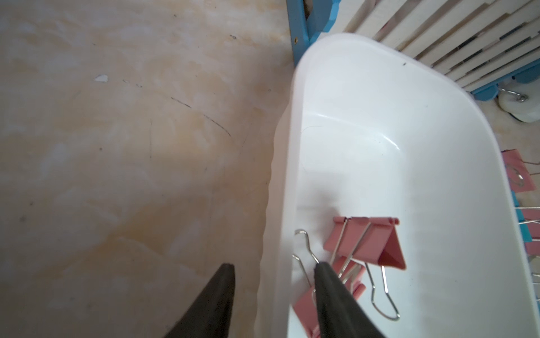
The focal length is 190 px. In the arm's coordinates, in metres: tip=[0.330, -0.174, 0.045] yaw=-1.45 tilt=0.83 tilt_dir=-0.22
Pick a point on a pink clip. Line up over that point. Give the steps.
Pink clip: at (368, 242)
Where the gripper would land: (254, 263)
Gap right in the image ≈ 0.059 m
Gap up in the image ≈ 0.012 m
Image right, in the arm's axes = (cos(yaw), sin(yaw)) = (cos(-1.45), sin(-1.45)) = (0.121, -0.993)
Image up, in the arm's axes = (-sin(yaw), cos(yaw)) = (0.993, 0.121)
Move = gap right × image right + gap up × image up = 0.059 × (0.121, -0.993) + 0.012 × (0.993, 0.121) = (0.019, -0.057) m
New position = tip + move = (0.330, -0.174) + (0.019, -0.057) = (0.349, -0.231) m
Length of the move = √(0.019² + (-0.057)²) = 0.060 m
Lined up before the move (within 0.02 m)? 0.060 ≥ 0.02, so no
